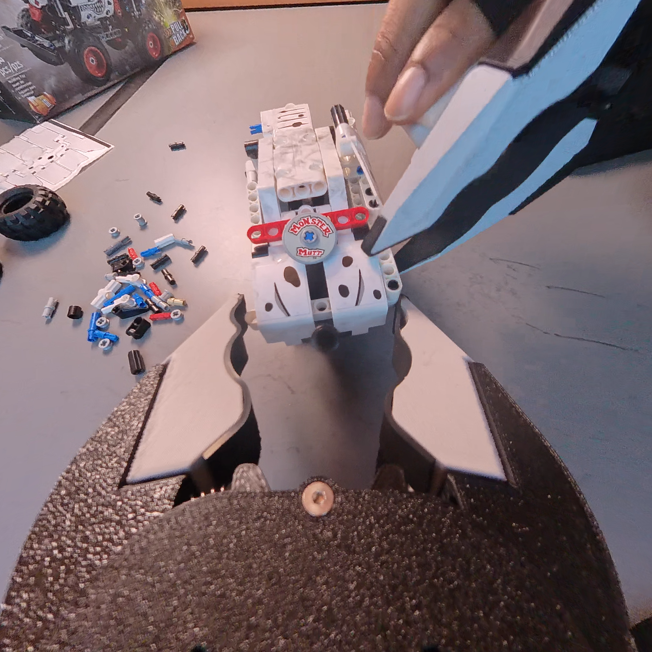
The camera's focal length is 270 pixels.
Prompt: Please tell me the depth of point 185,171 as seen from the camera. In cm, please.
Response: 28 cm

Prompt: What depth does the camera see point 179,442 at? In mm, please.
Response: 66 mm

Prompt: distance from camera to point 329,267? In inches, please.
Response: 5 in

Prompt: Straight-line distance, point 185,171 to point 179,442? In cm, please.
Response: 31 cm

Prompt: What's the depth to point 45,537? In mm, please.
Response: 50 mm

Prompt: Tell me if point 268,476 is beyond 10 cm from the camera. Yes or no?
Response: yes

